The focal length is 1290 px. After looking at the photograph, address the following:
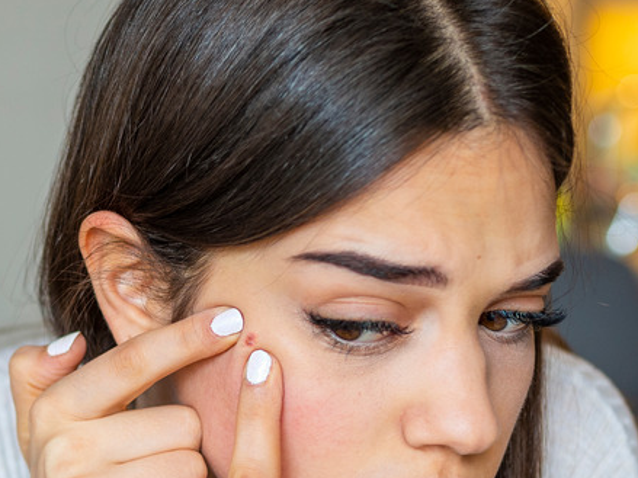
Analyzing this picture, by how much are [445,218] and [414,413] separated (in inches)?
5.1

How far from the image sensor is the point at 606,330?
231 cm

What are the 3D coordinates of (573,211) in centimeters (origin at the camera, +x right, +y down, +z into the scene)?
(23, -2, 117)

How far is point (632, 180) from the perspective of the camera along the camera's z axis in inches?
132

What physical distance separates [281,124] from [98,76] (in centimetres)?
23

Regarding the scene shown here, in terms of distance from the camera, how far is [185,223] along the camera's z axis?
909mm

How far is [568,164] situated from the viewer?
39.6 inches

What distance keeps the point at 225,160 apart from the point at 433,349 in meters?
0.19

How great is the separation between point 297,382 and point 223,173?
150 mm

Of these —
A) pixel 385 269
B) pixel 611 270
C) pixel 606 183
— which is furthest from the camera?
pixel 606 183

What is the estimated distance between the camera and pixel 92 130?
1.01 meters

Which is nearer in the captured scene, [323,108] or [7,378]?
[323,108]

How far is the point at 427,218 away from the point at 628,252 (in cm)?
216

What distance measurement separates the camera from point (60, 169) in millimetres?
1089

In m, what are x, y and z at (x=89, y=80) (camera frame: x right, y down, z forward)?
(-0.18, -0.13, 1.04)

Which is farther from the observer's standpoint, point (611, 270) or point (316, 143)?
point (611, 270)

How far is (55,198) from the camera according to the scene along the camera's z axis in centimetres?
109

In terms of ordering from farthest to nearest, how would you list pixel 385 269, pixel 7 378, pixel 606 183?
pixel 606 183
pixel 7 378
pixel 385 269

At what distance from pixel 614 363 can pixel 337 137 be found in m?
1.59

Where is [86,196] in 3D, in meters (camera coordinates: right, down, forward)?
(-0.18, -0.03, 1.02)

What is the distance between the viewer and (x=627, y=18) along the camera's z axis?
13.0 ft

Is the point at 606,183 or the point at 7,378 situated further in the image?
the point at 606,183

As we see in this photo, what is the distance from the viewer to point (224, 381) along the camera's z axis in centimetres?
92
